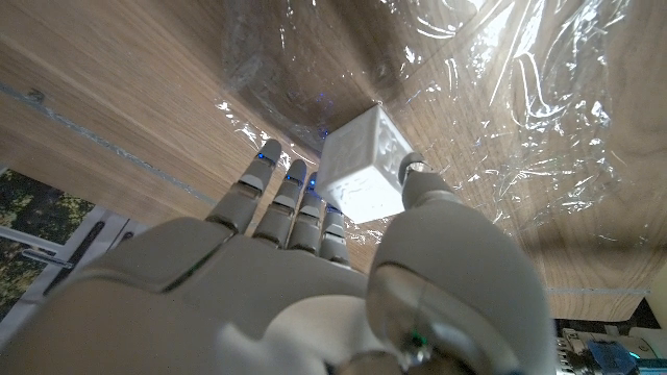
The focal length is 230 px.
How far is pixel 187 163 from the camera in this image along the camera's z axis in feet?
0.884

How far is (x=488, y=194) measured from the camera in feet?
0.737

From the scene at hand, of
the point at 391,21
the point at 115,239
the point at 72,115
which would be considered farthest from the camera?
the point at 115,239

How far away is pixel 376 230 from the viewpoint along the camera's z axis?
321 millimetres

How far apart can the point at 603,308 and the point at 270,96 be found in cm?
65.8

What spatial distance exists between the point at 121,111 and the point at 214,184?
110 millimetres

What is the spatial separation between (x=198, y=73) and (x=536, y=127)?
0.244 m

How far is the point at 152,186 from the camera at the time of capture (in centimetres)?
33.3

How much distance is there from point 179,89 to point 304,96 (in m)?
0.103

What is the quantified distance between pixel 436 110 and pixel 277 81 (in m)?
0.114

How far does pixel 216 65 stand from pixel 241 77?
0.017 meters

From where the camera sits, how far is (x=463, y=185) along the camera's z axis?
0.724 feet

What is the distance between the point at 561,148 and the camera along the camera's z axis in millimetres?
170

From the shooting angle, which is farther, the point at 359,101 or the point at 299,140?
the point at 299,140

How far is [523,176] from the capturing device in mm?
199

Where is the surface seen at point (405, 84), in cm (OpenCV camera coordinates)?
(4.4, -6.7, 15.1)

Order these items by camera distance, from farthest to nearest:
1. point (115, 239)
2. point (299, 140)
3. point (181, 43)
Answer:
1. point (115, 239)
2. point (299, 140)
3. point (181, 43)

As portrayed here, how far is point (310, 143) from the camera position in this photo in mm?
208

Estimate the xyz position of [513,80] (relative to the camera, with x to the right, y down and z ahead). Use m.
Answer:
(0.105, -0.064, 0.139)

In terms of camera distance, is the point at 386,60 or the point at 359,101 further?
the point at 359,101

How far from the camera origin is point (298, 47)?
0.143 m

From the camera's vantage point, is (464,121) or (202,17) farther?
(464,121)

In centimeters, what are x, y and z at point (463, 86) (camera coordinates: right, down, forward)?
(7.9, -6.3, 14.6)
